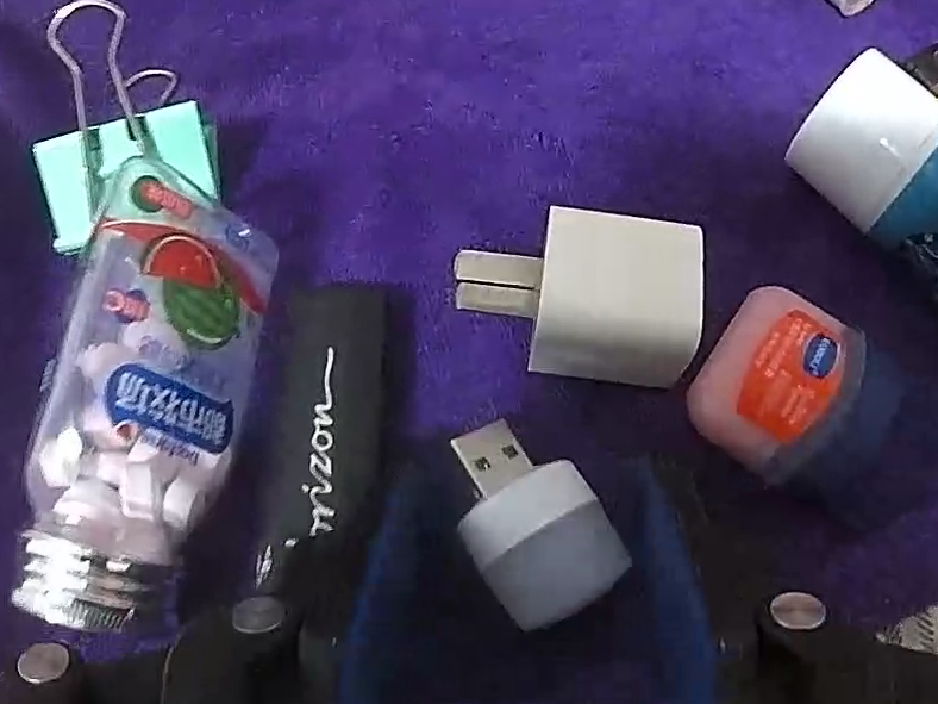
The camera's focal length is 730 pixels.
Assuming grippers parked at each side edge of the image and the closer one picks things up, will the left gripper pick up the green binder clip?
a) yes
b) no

a

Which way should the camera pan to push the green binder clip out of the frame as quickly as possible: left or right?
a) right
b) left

a

